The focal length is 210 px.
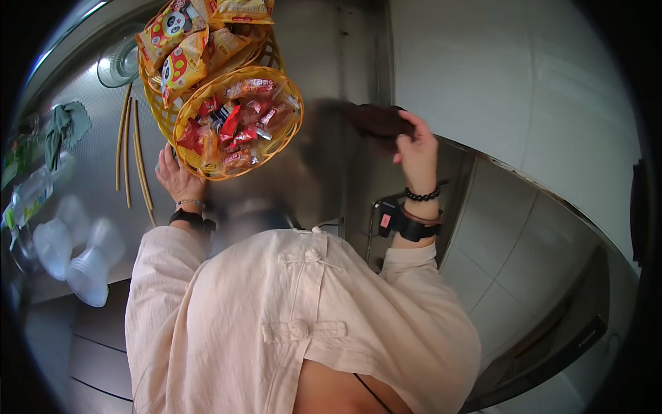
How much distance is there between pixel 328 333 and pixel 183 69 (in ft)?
1.08

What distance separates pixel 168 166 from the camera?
303 millimetres

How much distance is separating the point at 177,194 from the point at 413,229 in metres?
0.44

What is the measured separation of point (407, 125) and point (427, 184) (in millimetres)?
97

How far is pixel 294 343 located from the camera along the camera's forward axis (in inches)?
6.22

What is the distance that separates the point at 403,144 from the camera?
287 mm

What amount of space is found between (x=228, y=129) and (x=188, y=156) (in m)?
0.07

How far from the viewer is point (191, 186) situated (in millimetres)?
343

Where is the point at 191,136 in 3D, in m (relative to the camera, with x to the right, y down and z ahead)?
(-0.181, -0.106, 0.232)

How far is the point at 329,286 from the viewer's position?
0.20 metres

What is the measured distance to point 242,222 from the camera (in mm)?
557

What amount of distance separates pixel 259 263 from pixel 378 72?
479 mm

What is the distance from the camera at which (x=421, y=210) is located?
297mm

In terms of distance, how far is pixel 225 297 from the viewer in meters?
0.17

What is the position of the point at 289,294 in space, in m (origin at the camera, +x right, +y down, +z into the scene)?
(-0.034, 0.076, 0.189)

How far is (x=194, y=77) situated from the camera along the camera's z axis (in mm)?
180

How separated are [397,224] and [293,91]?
0.878 ft

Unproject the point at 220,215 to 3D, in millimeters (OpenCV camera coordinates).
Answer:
(-287, 3, 530)
